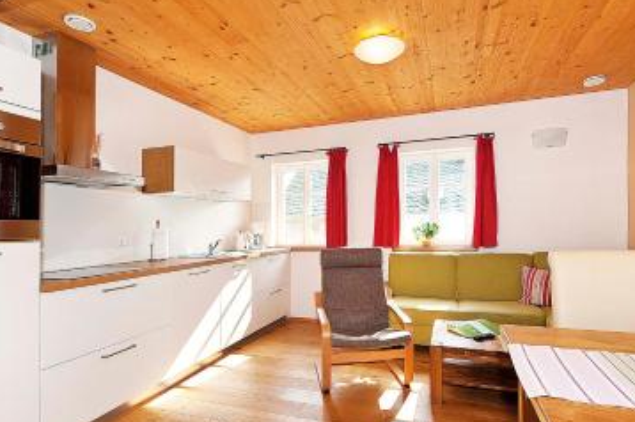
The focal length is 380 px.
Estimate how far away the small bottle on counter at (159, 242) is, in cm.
348.0
